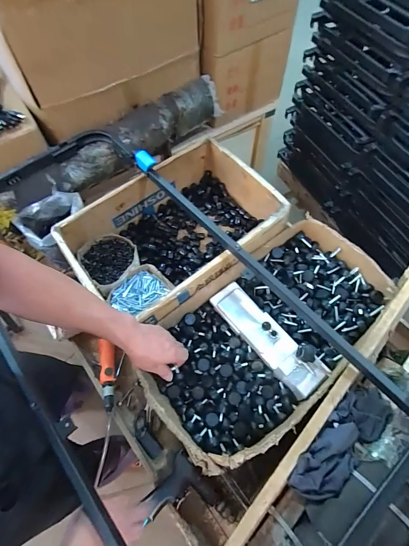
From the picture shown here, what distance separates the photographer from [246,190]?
2.869ft

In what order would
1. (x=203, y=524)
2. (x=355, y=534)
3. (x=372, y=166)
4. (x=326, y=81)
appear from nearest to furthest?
(x=355, y=534) → (x=203, y=524) → (x=372, y=166) → (x=326, y=81)

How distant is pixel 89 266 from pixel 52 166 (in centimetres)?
29.4

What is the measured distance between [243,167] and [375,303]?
483mm

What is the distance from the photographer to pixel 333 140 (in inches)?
55.27

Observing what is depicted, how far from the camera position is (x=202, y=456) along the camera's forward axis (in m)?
0.539

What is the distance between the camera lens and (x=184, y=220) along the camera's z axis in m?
0.956

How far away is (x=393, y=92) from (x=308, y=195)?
0.713 metres

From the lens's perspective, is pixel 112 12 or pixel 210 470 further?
pixel 112 12

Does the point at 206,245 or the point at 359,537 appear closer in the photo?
the point at 359,537

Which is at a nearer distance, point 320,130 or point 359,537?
point 359,537

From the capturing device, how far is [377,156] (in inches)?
47.05

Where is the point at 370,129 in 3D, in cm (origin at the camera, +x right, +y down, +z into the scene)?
(65.2, -56.2, 116.8)

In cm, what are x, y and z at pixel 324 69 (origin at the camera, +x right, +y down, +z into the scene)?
(53.9, -90.9, 133.2)

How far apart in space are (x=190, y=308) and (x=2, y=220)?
0.565 meters

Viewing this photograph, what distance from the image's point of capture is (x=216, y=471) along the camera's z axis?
531 millimetres

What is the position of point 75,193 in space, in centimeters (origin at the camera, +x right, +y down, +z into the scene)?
(-35.5, -21.8, 82.1)

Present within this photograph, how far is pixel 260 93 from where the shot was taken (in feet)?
3.578

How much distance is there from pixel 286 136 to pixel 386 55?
2.042ft

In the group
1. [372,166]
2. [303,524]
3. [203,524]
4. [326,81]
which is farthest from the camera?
[326,81]

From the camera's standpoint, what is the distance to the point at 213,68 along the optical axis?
3.369ft

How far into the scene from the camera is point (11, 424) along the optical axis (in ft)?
1.652

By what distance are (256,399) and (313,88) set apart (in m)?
1.456
